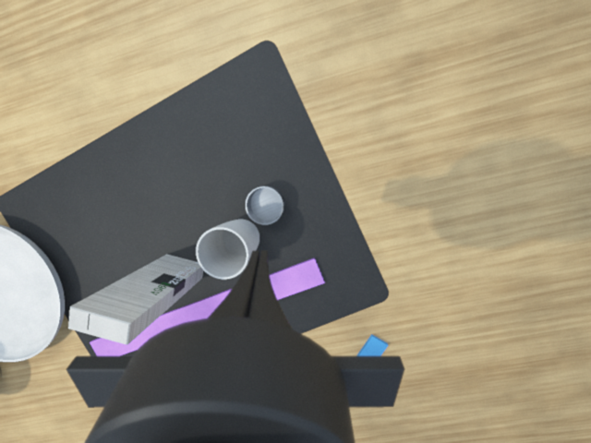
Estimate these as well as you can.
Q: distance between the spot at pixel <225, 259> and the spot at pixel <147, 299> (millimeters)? 78 millimeters
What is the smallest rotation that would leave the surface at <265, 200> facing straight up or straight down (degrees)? 0 degrees
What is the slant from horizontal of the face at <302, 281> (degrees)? 0 degrees
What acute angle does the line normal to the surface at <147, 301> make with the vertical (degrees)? 90 degrees
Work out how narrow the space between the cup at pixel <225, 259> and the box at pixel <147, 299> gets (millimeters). 29 millimeters
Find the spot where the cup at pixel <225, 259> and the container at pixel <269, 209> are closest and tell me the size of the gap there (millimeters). 6 millimeters
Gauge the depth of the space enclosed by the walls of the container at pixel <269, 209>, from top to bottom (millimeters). 14 millimeters
